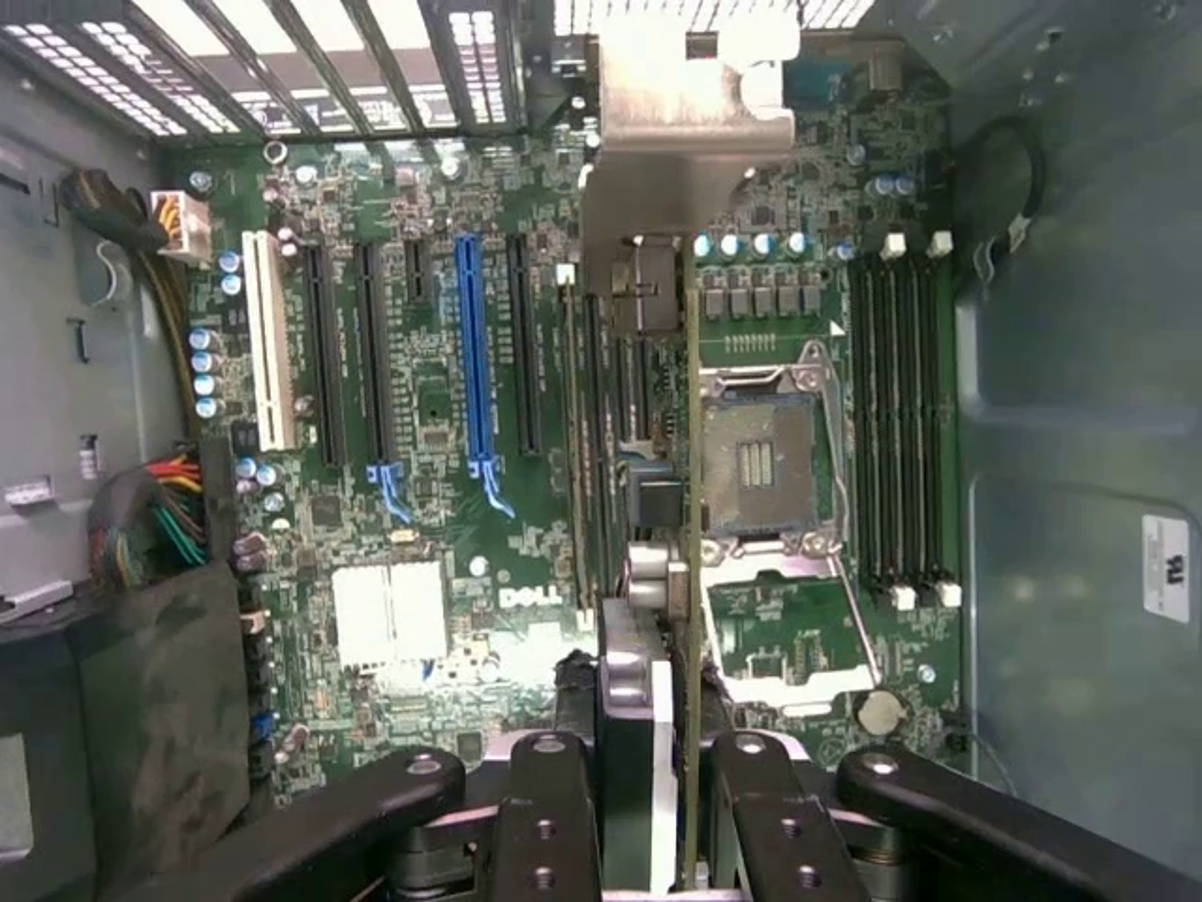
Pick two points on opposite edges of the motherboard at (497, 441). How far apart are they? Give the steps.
Real size ≈ 30.3 cm
Opposite edges: (236, 464), (953, 402)
Size in the image = √((953 − 236)² + (464 − 402)²) = 720 px
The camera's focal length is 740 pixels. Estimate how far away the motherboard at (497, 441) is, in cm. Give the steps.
Depth = focal length × real size / size in the image = 740 × 30.3 / 720 = 31.1 cm
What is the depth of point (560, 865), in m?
0.076
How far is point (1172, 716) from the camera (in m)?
0.212
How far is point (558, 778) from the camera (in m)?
0.096
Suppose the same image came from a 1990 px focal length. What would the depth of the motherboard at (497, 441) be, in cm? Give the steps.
Depth = focal length × real size / size in the image = 1990 × 30.3 / 720 = 83.7 cm
